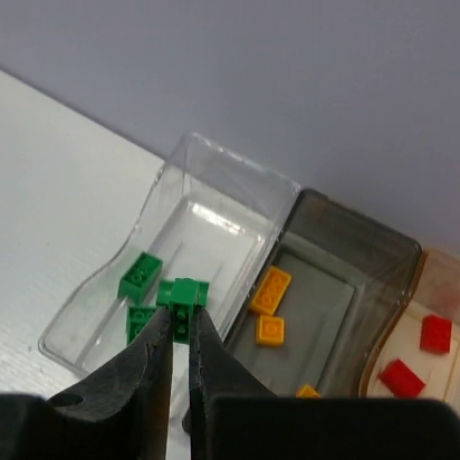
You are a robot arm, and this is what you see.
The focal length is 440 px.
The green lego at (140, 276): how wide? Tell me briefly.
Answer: About 18mm across.
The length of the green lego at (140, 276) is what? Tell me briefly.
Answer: 33mm, roughly.
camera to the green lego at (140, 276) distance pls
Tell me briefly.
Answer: The green lego at (140, 276) sits about 284mm away.
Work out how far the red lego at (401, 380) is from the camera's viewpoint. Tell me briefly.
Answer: Somewhere near 283mm.
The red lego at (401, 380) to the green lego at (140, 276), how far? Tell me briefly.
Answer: It's about 182mm.
